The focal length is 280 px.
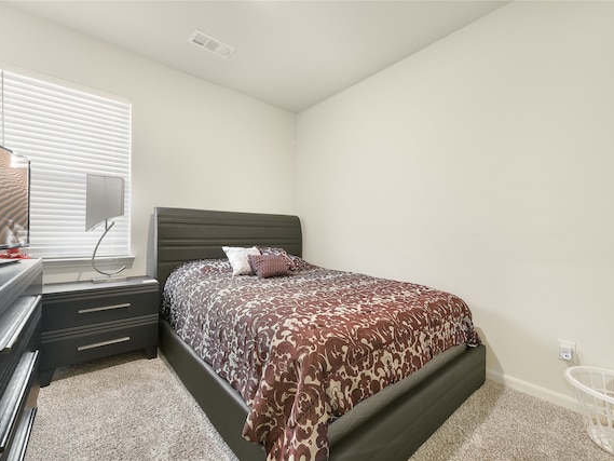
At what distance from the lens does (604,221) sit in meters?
1.67

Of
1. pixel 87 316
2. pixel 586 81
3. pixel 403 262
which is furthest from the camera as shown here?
pixel 403 262

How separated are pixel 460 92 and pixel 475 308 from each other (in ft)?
5.68

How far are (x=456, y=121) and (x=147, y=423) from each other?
2.98 meters

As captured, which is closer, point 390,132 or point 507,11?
point 507,11

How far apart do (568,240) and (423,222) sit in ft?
3.14

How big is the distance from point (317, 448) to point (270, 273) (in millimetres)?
1546

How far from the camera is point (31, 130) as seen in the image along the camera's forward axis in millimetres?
2252

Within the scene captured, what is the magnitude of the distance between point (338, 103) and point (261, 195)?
146 centimetres

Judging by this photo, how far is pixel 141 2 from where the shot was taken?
2.07m

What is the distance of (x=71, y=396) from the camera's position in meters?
1.79

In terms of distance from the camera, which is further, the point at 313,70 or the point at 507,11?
the point at 313,70

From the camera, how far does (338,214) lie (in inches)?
130

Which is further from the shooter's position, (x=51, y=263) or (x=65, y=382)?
(x=51, y=263)

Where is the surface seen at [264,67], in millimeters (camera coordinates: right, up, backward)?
(-426, 1662, -2850)

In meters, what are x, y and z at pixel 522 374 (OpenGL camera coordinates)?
(1.53, -1.01, -1.98)

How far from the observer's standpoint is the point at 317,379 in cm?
107

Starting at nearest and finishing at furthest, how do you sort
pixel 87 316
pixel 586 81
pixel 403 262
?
pixel 586 81
pixel 87 316
pixel 403 262

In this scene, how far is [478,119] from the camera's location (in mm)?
2163

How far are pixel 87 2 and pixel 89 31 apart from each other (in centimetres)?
41

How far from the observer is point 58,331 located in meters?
1.96

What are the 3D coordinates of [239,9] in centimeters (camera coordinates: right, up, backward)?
(-51, 166, -210)

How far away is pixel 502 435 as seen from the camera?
1.52m
